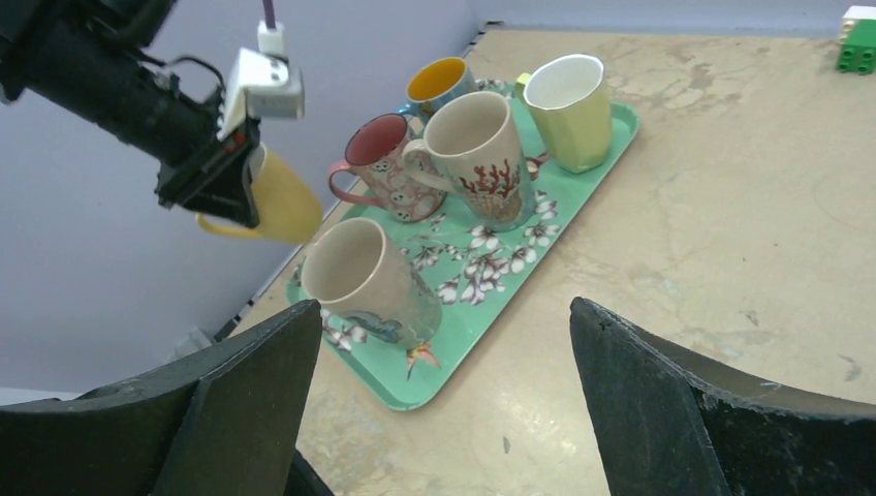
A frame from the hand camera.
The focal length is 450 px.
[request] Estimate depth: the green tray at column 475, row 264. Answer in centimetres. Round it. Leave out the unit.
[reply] 52
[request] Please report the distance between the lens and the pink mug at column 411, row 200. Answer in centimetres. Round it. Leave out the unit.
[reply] 57
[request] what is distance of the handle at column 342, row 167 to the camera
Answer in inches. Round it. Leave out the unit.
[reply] 22
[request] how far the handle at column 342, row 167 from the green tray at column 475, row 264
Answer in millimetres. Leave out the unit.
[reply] 200
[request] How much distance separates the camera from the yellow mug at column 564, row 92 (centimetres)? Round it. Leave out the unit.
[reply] 48
